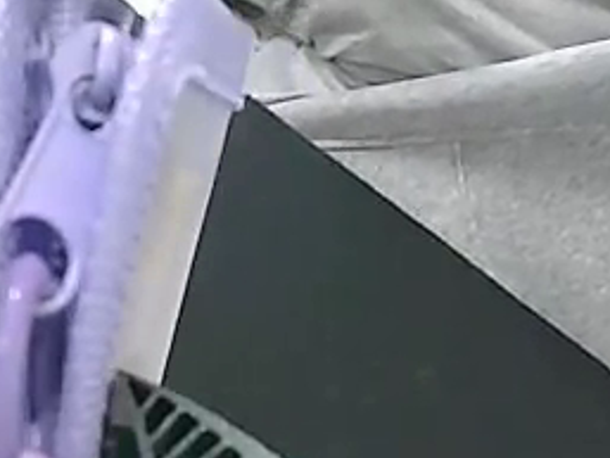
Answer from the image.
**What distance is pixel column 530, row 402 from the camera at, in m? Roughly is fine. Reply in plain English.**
In this image, the depth of pixel column 530, row 402 is roughly 0.48 m.

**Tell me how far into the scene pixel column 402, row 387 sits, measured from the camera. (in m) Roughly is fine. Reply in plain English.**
The estimated depth of pixel column 402, row 387 from the camera is 0.45 m.

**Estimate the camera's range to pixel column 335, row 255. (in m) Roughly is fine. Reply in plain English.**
Along the camera's viewing axis, pixel column 335, row 255 is 0.49 m out.

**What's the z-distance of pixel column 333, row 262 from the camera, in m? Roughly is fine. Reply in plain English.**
Pixel column 333, row 262 appears at a camera distance of 0.49 m.

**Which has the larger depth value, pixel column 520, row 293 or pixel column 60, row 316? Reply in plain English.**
In this photo, of pixel column 520, row 293 and pixel column 60, row 316, the more distant one is pixel column 520, row 293.

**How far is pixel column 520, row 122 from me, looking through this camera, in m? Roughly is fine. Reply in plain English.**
From the lens, pixel column 520, row 122 is about 0.56 m away.

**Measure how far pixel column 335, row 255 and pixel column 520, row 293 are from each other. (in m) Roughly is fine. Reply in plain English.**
The vector from pixel column 335, row 255 to pixel column 520, row 293 has a length of 0.12 m.

